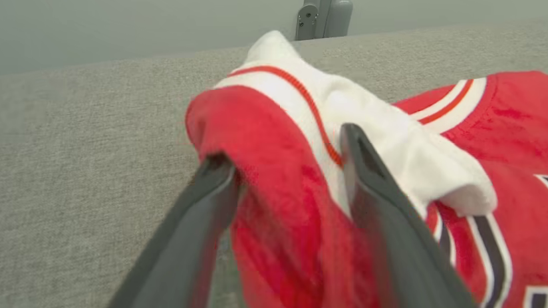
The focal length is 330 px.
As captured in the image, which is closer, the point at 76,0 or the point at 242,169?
the point at 242,169

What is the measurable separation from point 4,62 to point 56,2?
139 mm

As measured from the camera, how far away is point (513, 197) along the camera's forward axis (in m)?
0.113

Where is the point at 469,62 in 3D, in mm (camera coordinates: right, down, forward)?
(161, -75, 254)

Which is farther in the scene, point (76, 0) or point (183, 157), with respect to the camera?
point (76, 0)

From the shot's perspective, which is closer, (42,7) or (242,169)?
(242,169)

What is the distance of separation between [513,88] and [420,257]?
19.1 cm

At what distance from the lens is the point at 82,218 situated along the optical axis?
152mm

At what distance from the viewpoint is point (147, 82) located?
0.217 metres

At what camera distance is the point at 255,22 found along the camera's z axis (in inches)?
20.57

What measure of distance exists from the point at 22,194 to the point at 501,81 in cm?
28.0

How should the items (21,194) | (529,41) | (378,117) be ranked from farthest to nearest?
(529,41) → (21,194) → (378,117)

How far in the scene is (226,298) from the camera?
13.6 cm

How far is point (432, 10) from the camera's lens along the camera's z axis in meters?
0.595

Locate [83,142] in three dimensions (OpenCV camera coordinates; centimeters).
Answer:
(-10.5, -0.6, 17.9)

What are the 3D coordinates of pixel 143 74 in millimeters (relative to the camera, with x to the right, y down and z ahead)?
(-92, -56, 223)

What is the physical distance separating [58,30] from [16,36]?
60 millimetres

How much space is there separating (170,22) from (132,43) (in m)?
0.073

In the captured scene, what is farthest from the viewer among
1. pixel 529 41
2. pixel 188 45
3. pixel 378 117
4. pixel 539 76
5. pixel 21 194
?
pixel 188 45

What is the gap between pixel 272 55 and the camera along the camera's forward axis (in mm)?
126

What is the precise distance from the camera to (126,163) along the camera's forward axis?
172 mm

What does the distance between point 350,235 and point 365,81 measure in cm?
16.3

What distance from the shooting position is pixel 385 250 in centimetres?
7.0
